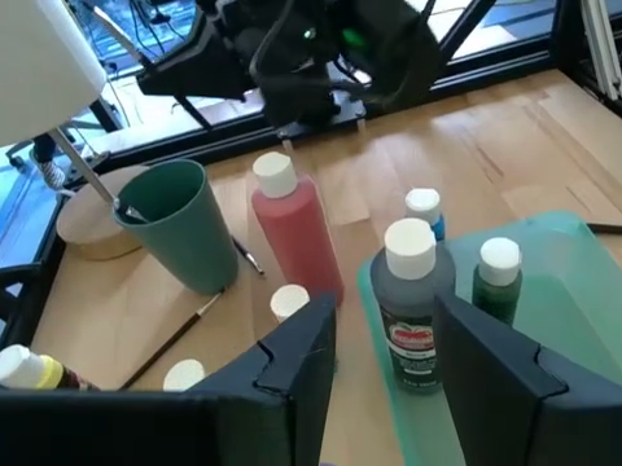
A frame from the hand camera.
To push the green bottle at (x=498, y=273) away from the tall salmon-pink bottle at (x=284, y=198), should I put my hand on the left or right side of the green bottle at (x=498, y=273), as seen from the camera?
A. right
B. left
B.
Picture a shutter sliding down over the image from the top. Which gets covered first: the green bottle at (x=498, y=273) or the tall salmon-pink bottle at (x=284, y=198)?
A. the tall salmon-pink bottle
B. the green bottle
A.
If a divider is placed between the dark bottle at (x=414, y=267) and the tall salmon-pink bottle at (x=284, y=198), on which side of it in the image does the dark bottle at (x=414, y=267) end up, left or right?
A. left
B. right
B.
